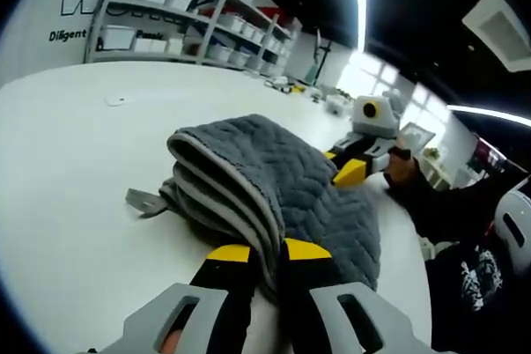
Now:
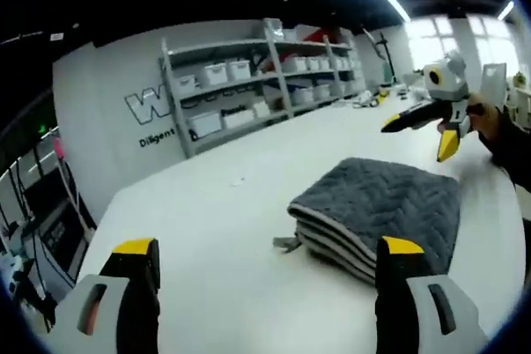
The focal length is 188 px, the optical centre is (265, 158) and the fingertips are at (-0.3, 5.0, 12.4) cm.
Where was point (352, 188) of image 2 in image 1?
[259, 154]
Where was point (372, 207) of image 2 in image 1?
[280, 193]
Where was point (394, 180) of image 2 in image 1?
[313, 171]
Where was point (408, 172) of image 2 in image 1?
[327, 168]
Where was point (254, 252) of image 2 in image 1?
[103, 204]
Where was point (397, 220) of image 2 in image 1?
[308, 223]
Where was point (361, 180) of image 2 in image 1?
[273, 150]
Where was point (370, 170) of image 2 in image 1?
[286, 142]
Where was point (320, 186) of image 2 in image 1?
[220, 129]
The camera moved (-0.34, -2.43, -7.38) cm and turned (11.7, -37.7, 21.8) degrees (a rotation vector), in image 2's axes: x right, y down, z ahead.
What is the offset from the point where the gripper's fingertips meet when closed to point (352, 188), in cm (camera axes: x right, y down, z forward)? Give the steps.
In image 1: (259, 154)
Lens distortion: too large to triangulate
Depth by eye ~ 20.7 cm
Right of the camera ~ 10.5 cm
Down from the camera ~ 3.5 cm
Offset = (right, down, depth) - fingertips = (10.5, 3.5, 20.7) - (-0.3, 5.0, 12.4) = (10.8, -1.5, 8.3) cm
Would closing now pinch that exact spot? no
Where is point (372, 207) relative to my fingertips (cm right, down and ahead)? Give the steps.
In image 1: (280, 193)
Lens distortion: too large to triangulate
Depth by eye ~ 16.7 cm
Right of the camera ~ 11.2 cm
Down from the camera ~ 5.1 cm
Offset = (right, down, depth) - fingertips = (11.2, 5.1, 16.7) - (-0.3, 5.0, 12.4) = (11.5, 0.1, 4.3) cm
Would closing now pinch that exact spot? no
